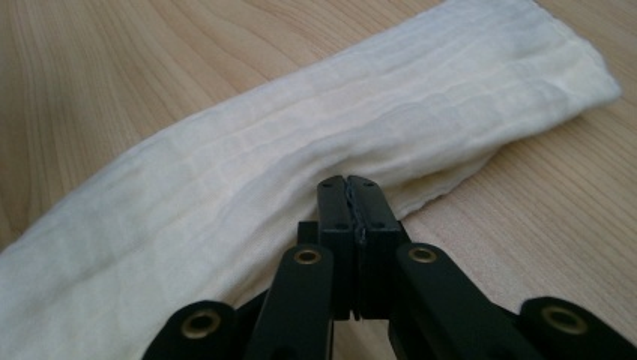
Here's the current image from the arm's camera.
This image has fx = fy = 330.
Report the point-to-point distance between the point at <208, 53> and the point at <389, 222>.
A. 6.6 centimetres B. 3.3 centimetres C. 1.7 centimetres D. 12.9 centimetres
D

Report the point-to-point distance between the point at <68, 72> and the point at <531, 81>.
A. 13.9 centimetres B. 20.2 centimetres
B

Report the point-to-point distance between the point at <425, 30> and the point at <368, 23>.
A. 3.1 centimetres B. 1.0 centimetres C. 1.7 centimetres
A

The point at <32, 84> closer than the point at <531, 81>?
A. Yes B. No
B

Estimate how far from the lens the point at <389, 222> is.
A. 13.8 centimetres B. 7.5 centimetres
B

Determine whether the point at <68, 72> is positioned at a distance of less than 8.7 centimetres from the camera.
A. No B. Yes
A

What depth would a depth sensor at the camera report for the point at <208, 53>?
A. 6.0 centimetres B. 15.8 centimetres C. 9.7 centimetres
B

